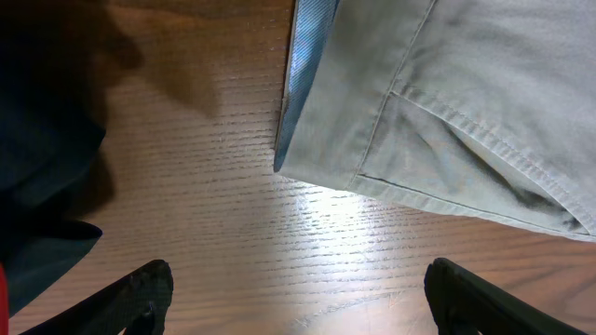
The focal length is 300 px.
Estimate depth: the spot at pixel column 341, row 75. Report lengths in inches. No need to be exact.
About 5 inches.
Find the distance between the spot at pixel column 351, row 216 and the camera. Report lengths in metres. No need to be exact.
Looks like 0.18 metres.
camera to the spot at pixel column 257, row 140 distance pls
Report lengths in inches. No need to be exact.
6 inches, roughly.
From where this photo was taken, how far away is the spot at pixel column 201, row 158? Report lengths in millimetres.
Close to 153 millimetres.
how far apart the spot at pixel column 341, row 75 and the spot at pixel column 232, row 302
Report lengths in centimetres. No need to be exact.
They're about 16 centimetres apart.
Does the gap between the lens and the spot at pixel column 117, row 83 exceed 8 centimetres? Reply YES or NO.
YES
